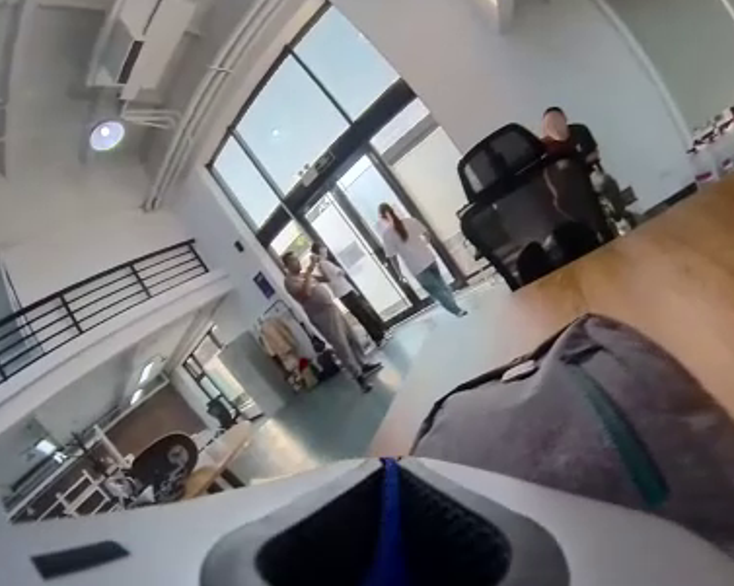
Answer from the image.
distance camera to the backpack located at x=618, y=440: 11.0 centimetres.
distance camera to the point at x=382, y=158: 396.4 centimetres.
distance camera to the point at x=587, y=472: 10.7 centimetres.
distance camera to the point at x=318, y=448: 268.6 centimetres.
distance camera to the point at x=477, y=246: 113.3 centimetres.
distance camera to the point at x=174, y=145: 441.7 centimetres.
